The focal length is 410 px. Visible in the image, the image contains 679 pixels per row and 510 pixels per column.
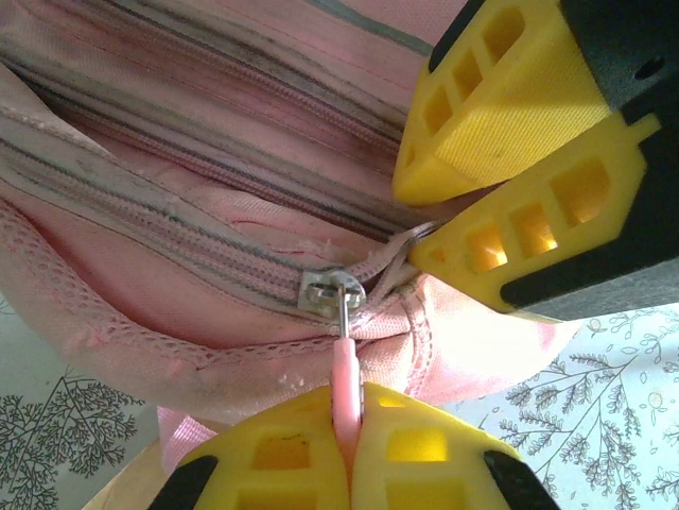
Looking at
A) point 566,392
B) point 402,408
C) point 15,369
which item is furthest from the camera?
point 566,392

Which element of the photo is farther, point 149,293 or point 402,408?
point 149,293

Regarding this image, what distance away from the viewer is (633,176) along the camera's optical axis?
0.202 ft

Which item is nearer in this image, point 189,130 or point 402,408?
point 402,408

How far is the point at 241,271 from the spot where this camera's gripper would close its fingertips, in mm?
41

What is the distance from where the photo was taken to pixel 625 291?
72 mm

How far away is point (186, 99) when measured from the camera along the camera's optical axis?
0.13 m

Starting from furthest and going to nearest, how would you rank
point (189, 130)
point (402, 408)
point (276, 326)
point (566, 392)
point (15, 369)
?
point (566, 392), point (15, 369), point (189, 130), point (276, 326), point (402, 408)

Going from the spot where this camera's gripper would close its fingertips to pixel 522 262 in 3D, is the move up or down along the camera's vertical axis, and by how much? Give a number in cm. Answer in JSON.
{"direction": "up", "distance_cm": 3.3}

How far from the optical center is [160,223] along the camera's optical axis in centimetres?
10.1

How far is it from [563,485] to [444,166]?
0.679 feet

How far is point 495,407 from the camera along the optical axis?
225 mm

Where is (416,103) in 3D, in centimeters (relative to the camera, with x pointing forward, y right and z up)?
(11.2, 2.0, 4.1)

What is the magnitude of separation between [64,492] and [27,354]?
65mm

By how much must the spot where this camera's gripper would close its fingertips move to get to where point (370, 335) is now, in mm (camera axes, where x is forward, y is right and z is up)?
(5, 5, 15)

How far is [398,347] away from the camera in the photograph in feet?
0.33

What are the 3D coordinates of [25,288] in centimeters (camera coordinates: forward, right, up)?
(10.1, -7.8, -0.8)

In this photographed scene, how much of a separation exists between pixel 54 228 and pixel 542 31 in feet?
0.39

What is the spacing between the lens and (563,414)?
23.1cm

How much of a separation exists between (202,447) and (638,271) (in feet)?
0.24

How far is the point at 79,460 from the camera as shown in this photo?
7.35 inches

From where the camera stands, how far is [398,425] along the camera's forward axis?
2.84 inches

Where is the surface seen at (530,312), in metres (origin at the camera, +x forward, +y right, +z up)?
(0.084, 0.038, -0.012)

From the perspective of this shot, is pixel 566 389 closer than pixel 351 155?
No

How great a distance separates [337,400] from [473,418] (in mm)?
177

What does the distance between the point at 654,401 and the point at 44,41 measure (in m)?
0.34

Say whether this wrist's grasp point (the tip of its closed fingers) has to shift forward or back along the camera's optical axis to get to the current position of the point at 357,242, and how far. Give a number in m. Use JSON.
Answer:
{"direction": "forward", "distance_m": 0.028}
